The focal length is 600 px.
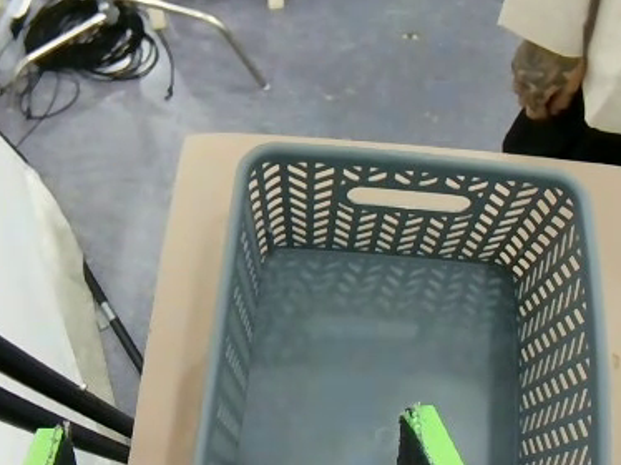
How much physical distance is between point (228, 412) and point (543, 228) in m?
0.247

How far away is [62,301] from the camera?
51.05 inches

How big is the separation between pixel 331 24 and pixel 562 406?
1.625 metres

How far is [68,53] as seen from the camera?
5.612 ft

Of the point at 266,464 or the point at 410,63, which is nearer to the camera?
the point at 266,464

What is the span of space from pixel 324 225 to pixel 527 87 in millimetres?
432

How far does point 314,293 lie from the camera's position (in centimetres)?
46.0

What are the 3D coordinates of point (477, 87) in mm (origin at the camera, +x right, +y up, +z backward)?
(492, 426, -1699)

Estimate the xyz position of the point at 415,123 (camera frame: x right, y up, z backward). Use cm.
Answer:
(29.1, 29.9, -163.0)

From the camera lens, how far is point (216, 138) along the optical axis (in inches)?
20.80

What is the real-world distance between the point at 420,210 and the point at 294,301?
11.9 centimetres

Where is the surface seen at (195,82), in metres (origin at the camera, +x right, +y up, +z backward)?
(-0.327, 0.432, -1.676)

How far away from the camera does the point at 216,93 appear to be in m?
1.657

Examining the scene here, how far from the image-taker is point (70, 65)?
1.697 metres

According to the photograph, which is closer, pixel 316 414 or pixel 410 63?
pixel 316 414

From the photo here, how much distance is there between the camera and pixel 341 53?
1.734 m

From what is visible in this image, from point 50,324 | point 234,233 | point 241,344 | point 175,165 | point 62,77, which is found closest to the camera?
point 234,233

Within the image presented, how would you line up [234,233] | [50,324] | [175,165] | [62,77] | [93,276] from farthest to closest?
1. [62,77]
2. [175,165]
3. [93,276]
4. [50,324]
5. [234,233]

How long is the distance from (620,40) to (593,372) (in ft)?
1.442

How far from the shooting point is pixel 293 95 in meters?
1.657

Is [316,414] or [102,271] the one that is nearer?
[316,414]

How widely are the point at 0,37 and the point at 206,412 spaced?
5.668ft

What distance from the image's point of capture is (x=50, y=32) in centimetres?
173.4
